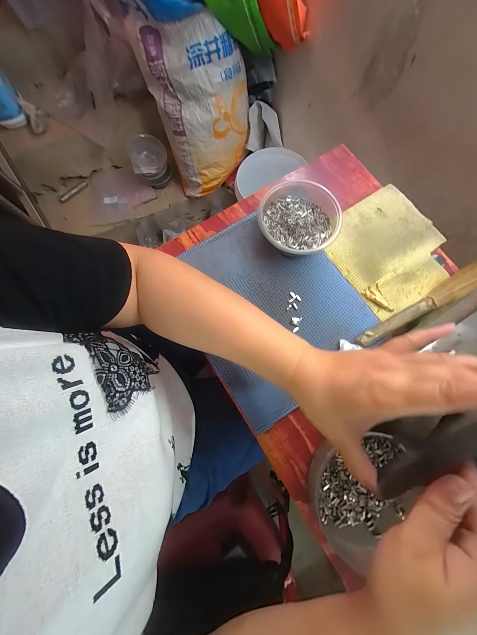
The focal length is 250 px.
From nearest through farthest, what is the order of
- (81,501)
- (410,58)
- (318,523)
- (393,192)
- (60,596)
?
(60,596)
(81,501)
(318,523)
(393,192)
(410,58)

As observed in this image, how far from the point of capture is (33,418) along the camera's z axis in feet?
0.539

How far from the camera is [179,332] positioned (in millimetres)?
275

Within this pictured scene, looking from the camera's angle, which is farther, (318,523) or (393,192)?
(393,192)

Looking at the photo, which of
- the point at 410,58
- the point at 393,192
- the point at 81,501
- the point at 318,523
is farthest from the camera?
the point at 410,58

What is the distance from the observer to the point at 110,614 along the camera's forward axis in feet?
0.527

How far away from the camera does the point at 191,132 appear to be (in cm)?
81.0

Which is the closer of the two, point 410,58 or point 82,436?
point 82,436

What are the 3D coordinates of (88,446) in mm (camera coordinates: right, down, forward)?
(-118, 102, 196)

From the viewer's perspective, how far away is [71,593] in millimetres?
148

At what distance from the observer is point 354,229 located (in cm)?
39.4

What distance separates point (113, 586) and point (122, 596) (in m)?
0.012

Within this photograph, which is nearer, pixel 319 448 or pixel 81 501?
pixel 81 501

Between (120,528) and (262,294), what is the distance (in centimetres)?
29.2

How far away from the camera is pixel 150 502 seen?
0.678 feet

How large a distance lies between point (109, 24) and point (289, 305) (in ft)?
3.441

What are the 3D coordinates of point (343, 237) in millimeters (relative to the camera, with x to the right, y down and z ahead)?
(165, -126, 390)

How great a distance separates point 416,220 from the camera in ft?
1.304

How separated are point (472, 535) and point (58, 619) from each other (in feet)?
0.832

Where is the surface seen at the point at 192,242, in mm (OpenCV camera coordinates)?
(-73, -120, 398)

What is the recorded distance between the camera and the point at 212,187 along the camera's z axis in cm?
96.6

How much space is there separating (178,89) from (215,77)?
4.88 inches
